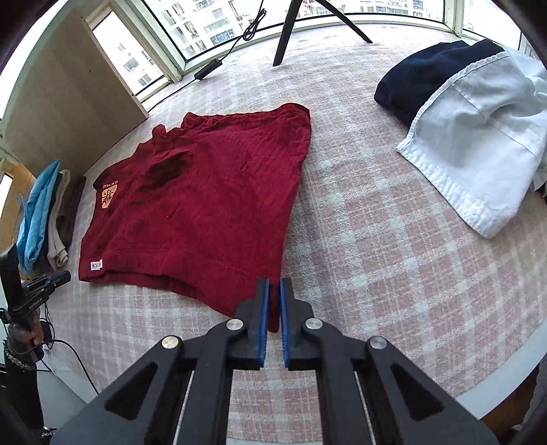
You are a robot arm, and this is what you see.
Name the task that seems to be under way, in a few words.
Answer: folding clothes
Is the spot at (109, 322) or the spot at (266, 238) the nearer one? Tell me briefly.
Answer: The spot at (266, 238) sits closer.
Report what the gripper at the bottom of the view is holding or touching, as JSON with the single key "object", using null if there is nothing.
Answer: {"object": "dark red garment"}
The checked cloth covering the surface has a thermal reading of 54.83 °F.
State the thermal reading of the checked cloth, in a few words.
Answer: 54.83 °F
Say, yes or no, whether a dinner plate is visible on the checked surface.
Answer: No
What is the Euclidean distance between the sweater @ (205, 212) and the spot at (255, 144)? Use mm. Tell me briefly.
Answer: Roughly 94 millimetres.
